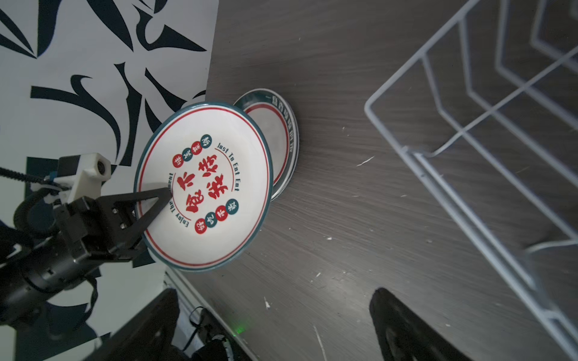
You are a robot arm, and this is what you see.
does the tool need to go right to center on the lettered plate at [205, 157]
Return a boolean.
false
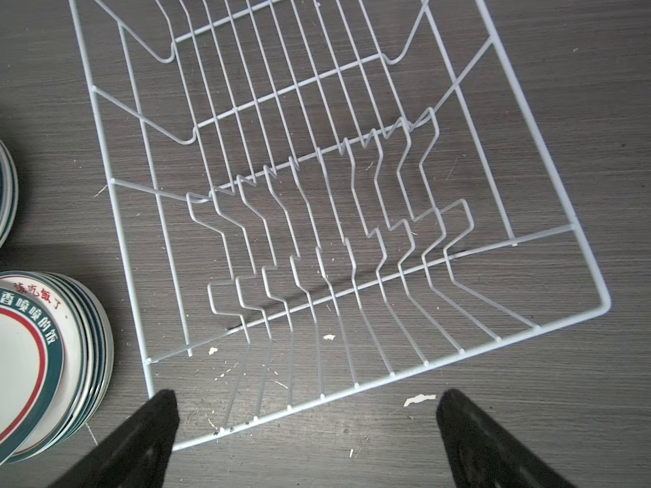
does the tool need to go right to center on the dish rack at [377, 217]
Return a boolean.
true
